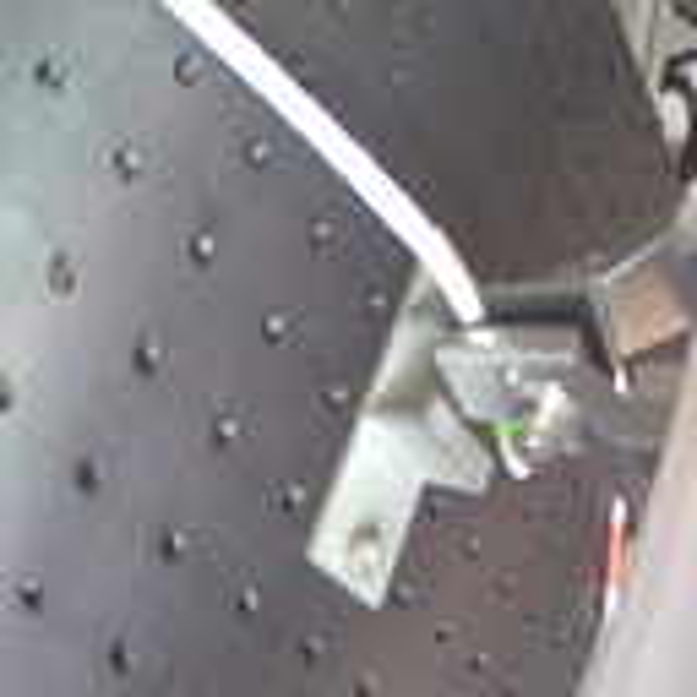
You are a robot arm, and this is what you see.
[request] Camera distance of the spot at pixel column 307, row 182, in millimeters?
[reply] 153 millimeters
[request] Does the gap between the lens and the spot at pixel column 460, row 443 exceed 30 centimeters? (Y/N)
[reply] N
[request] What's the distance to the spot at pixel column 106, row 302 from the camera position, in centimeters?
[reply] 12.1 centimeters
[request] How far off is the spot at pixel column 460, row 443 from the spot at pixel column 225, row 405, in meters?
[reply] 0.062 meters
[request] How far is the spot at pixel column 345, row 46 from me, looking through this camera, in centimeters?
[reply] 16.1 centimeters
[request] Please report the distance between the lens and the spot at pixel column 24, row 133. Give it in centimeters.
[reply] 10.9 centimeters
